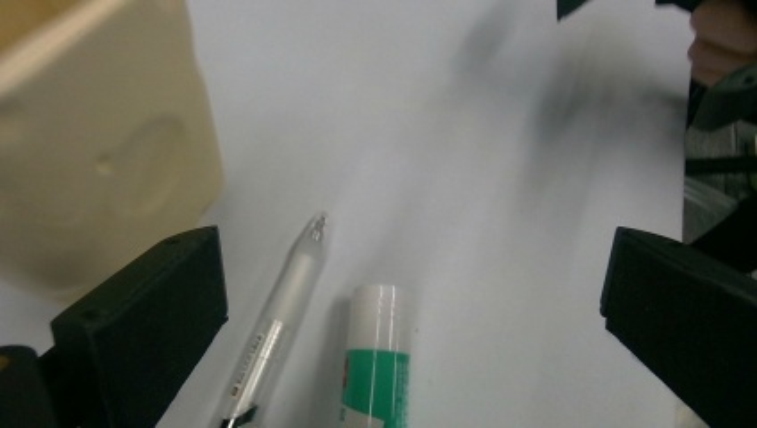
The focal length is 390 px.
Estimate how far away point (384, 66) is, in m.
0.246
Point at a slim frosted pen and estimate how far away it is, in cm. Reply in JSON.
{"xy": [266, 348], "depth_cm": 15.1}
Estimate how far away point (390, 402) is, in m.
0.137
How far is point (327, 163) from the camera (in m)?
0.205
